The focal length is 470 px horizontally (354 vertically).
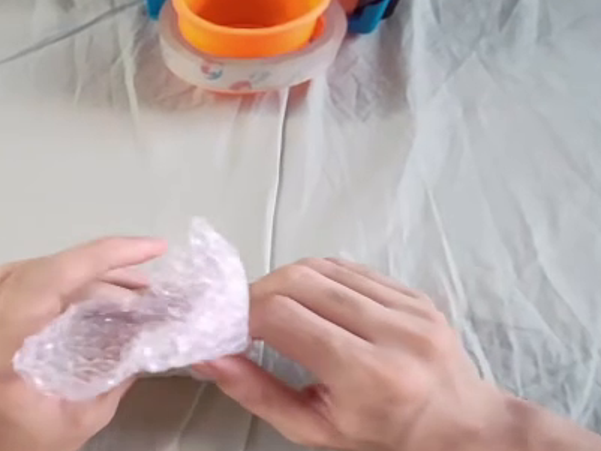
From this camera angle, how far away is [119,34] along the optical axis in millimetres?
334

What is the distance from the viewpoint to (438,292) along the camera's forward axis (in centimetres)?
28.4

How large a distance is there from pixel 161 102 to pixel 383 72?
0.138 m

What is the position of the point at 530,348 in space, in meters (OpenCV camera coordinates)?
(0.115, 0.086, 0.280)

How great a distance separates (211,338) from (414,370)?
0.067m

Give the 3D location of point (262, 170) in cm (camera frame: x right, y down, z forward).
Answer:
(-2.4, -4.0, 29.9)

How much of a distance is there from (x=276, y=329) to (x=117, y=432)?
12.1cm

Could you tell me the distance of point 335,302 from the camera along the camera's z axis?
6.30 inches

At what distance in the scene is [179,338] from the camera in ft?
0.371

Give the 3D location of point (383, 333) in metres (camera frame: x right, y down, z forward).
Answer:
(0.026, 0.045, 0.158)

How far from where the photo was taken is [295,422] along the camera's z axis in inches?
6.28

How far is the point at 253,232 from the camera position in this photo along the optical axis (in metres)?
0.277

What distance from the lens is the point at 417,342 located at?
15.9cm

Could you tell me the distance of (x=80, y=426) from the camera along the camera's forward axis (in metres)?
0.140

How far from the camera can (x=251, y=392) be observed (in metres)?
0.153
